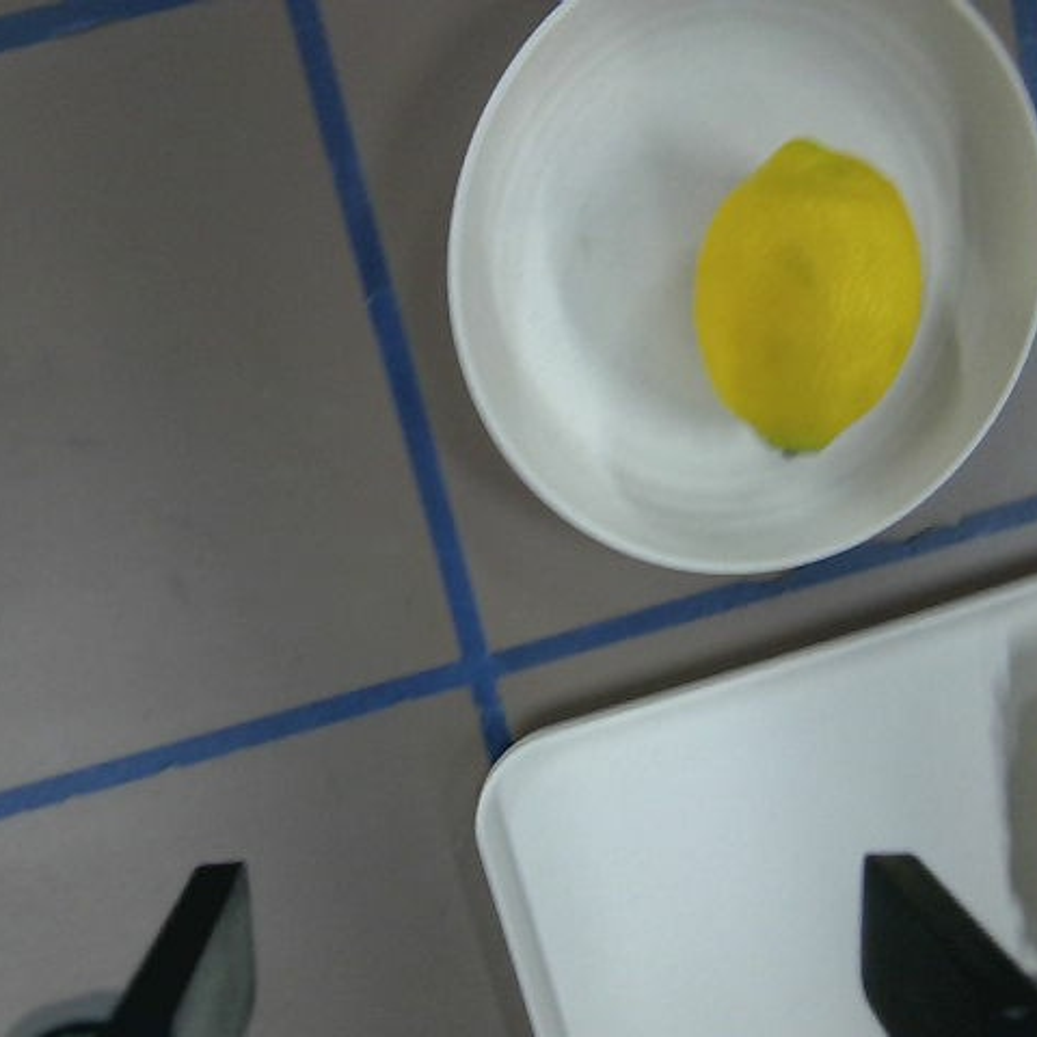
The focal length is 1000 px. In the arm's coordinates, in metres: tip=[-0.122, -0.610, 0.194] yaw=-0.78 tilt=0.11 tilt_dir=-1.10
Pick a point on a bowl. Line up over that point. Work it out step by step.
Bowl: at (631, 113)
Where the gripper would land: (449, 601)
Gap right in the picture ≈ 0.062 m
Gap up in the picture ≈ 0.162 m
Picture right, in the arm's axes = (cos(yaw), sin(yaw)) = (cos(-0.78), sin(-0.78)) = (0.711, -0.703)
Picture up, in the arm's axes = (-sin(yaw), cos(yaw)) = (0.703, 0.711)
Move = gap right × picture right + gap up × picture up = 0.062 × (0.711, -0.703) + 0.162 × (0.703, 0.711) = (0.158, 0.072) m
New position = tip + move = (-0.122, -0.610) + (0.158, 0.072) = (0.036, -0.538) m
Length of the move = √(0.158² + 0.072²) = 0.174 m
Lined up before moving (within 0.02 m)? 0.174 ≥ 0.02, so no
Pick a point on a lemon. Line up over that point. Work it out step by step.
Lemon: at (809, 268)
Where the gripper would land: (449, 601)
Gap right in the picture ≈ 0.098 m
Gap up in the picture ≈ 0.107 m
Picture right, in the arm's axes = (cos(yaw), sin(yaw)) = (cos(-0.78), sin(-0.78)) = (0.711, -0.703)
Picture up, in the arm's axes = (-sin(yaw), cos(yaw)) = (0.703, 0.711)
Move = gap right × picture right + gap up × picture up = 0.098 × (0.711, -0.703) + 0.107 × (0.703, 0.711) = (0.145, 0.007) m
New position = tip + move = (-0.122, -0.610) + (0.145, 0.007) = (0.023, -0.603) m
Length of the move = √(0.145² + 0.007²) = 0.145 m
Lined up before moving (within 0.02 m)? 0.145 ≥ 0.02, so no
